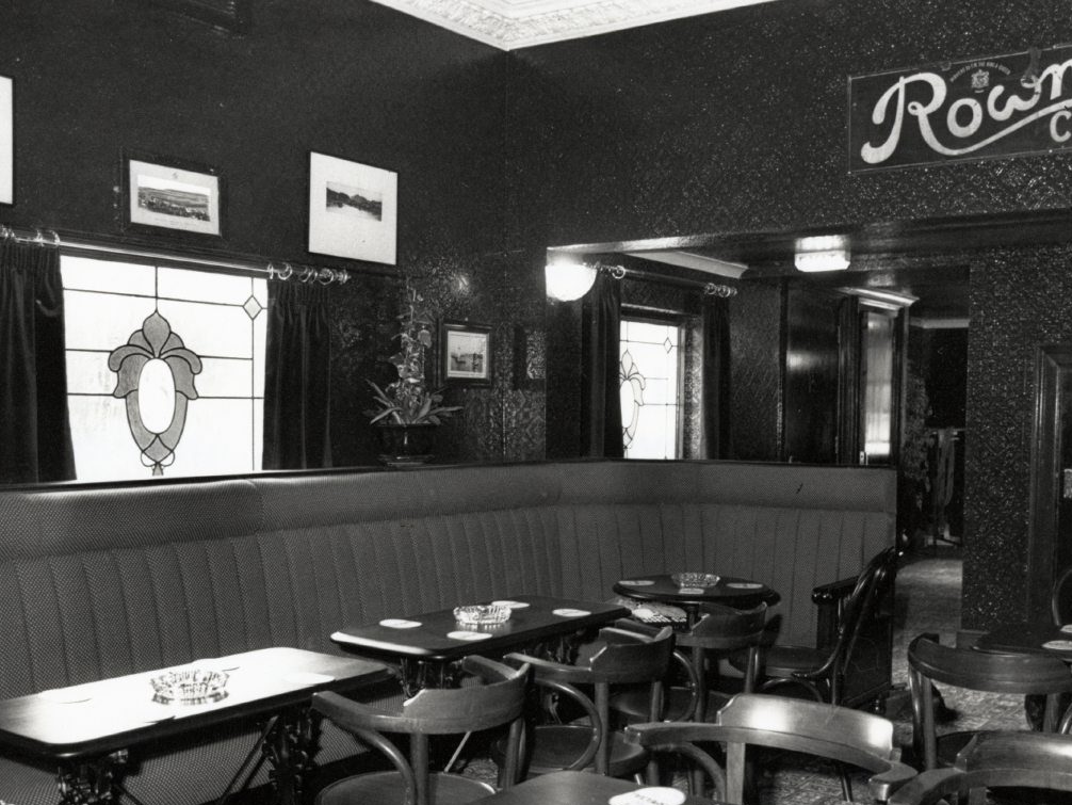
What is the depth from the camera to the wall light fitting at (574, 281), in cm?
715.2
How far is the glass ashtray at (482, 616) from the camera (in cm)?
414.8
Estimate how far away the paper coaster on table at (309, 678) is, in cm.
323.0
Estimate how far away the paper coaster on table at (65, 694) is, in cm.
305.5
